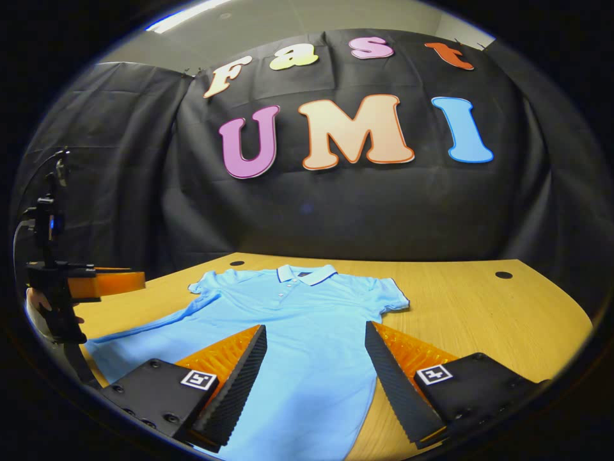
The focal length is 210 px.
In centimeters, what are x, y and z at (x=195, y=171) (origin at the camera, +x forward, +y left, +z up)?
(80.9, 51.7, 30.9)

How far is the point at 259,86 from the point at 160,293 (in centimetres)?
96.1

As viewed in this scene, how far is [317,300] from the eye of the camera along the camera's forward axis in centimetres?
39.8

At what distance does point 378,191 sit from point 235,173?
542mm

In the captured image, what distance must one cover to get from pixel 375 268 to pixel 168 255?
964 millimetres

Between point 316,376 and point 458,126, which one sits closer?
point 316,376

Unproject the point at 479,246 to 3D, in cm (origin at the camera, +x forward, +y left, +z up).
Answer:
(48.7, -55.9, -5.5)

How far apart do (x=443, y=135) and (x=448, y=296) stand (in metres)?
0.534

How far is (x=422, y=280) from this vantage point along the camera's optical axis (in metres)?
0.427

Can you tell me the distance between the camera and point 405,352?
8.6 cm

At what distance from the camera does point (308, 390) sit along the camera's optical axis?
16.5 centimetres

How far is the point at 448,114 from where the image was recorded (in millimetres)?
438

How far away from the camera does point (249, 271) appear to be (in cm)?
59.7

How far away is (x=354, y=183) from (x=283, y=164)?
26.3cm

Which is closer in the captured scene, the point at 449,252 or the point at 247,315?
the point at 247,315

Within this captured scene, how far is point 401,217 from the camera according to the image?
1.912ft

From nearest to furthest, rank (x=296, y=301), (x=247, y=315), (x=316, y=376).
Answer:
(x=316, y=376) < (x=247, y=315) < (x=296, y=301)

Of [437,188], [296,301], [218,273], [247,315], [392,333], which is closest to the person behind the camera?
[392,333]

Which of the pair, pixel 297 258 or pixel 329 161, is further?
pixel 297 258

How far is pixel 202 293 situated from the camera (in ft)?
1.414

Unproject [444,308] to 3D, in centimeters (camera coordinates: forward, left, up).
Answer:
(28.7, -25.3, -16.3)

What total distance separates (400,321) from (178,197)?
1.026 meters

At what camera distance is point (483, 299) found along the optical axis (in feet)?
0.900
